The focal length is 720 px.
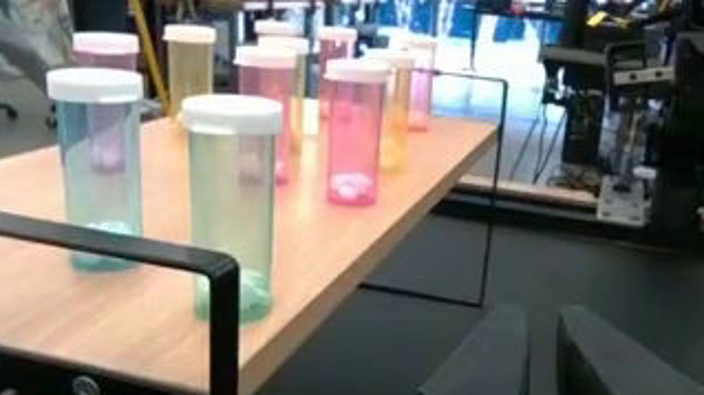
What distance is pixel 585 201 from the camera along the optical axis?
79.7 cm

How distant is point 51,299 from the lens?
21.7 cm

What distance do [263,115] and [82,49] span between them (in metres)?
0.165

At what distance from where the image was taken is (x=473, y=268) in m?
0.636

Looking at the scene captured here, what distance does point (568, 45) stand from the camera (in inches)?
49.32

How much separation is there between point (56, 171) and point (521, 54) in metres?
4.452

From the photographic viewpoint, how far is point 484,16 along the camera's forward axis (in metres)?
4.505

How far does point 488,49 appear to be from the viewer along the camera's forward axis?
4572 millimetres

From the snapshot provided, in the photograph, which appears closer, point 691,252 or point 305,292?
point 305,292

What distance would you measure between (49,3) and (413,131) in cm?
493.2

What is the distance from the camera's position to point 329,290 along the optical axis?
0.244 meters

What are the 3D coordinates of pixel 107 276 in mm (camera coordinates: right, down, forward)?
(-74, 25, 235)

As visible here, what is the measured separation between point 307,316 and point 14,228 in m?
0.087

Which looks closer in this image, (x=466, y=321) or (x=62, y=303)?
(x=62, y=303)

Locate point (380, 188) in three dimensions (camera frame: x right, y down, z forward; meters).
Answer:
(0.015, -0.004, 0.349)

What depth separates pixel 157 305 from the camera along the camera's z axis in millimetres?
215

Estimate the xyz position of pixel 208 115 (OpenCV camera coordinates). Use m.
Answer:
(-0.038, -0.022, 0.204)

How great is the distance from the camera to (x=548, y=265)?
647 mm

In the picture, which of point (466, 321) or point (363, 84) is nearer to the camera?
point (363, 84)

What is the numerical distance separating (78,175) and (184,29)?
19.3 cm

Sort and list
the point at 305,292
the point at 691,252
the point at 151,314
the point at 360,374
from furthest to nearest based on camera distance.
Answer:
the point at 691,252 → the point at 360,374 → the point at 305,292 → the point at 151,314

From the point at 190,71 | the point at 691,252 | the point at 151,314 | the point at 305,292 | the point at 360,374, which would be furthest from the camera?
the point at 691,252

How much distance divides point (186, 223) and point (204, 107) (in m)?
0.083
